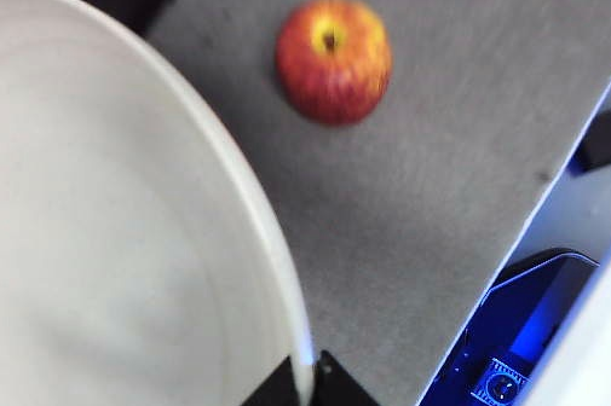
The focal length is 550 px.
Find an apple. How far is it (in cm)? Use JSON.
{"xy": [333, 52], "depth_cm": 33.5}
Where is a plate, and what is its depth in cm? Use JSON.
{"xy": [110, 297], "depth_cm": 18.1}
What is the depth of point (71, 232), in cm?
18.1
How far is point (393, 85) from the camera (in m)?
0.367
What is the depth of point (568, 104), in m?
0.351
